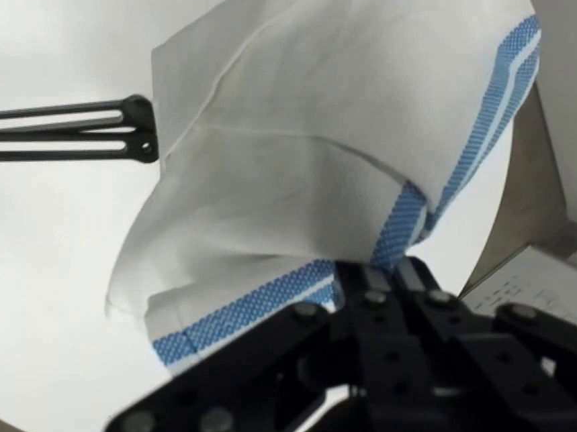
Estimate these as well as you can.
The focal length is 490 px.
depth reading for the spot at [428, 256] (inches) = 31.5
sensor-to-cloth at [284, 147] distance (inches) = 6.7
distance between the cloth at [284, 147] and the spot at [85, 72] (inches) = 19.1
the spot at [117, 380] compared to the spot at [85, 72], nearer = spot at [85, 72]
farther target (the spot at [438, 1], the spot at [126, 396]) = spot at [126, 396]
